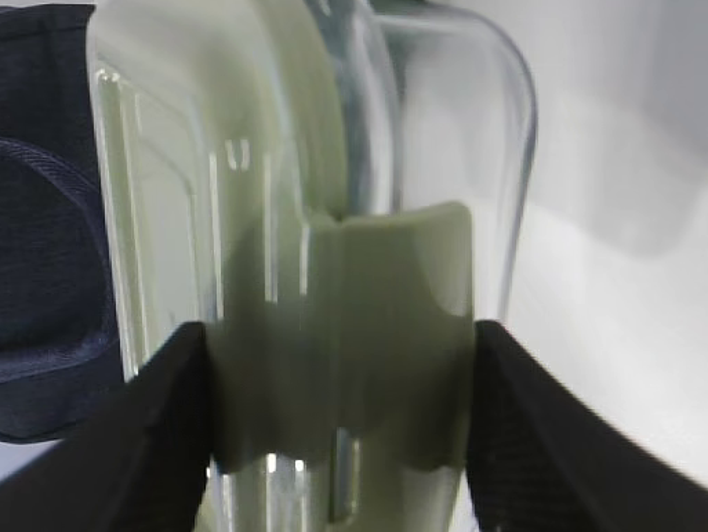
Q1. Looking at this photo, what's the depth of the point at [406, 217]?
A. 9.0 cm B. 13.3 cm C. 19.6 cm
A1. A. 9.0 cm

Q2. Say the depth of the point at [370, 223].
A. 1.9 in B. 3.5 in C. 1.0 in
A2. B. 3.5 in

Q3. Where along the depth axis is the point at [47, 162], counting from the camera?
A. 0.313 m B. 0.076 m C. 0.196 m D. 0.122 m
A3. A. 0.313 m

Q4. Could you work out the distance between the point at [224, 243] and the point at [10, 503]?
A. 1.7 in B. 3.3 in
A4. A. 1.7 in

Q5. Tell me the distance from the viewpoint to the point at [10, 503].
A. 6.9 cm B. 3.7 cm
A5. A. 6.9 cm

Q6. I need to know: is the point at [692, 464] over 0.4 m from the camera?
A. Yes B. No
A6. B. No

